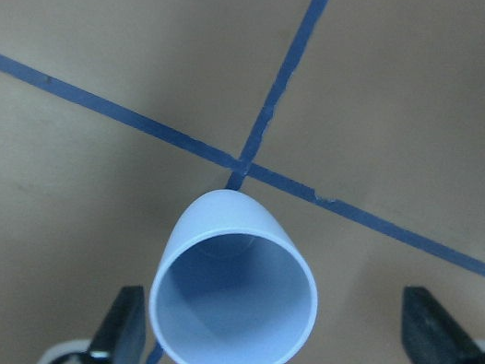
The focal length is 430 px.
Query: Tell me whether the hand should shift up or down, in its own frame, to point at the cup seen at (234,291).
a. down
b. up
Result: a. down
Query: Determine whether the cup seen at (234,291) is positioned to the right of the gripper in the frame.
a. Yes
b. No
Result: b. No
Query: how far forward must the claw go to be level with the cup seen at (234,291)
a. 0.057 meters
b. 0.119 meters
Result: b. 0.119 meters
